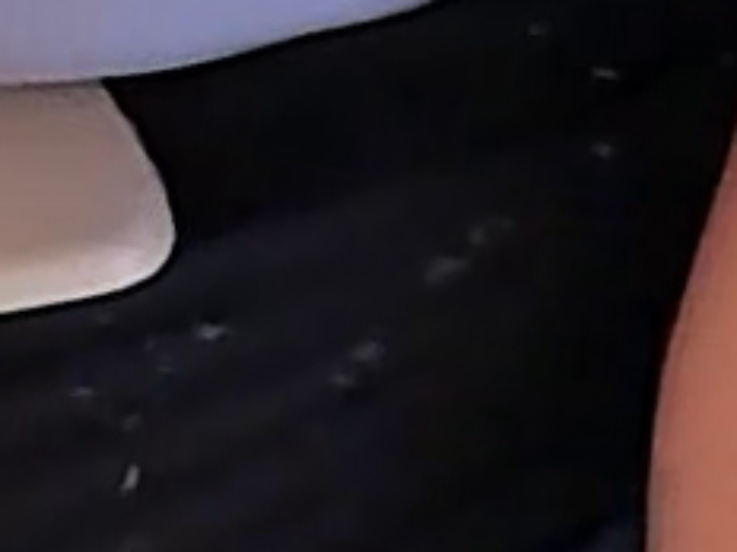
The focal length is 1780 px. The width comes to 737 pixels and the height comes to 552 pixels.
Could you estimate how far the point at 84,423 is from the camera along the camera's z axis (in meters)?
0.399

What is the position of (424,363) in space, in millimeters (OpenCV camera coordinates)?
(13, 20, 411)

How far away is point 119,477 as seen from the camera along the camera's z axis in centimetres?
39.7

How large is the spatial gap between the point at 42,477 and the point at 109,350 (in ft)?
0.107

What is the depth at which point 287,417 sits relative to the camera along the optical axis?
1.330 ft

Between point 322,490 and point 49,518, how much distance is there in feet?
0.200

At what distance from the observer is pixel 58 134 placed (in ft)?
1.370

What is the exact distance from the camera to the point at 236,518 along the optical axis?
0.398 m

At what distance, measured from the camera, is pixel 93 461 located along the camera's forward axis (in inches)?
15.63

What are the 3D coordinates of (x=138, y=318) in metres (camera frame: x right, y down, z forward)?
(-0.053, 0.010, 0.408)

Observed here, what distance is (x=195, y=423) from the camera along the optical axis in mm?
402

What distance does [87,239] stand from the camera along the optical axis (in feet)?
1.283

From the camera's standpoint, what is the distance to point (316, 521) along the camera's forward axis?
0.399m

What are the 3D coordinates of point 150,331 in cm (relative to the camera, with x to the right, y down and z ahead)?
(-5.0, 1.3, 40.7)
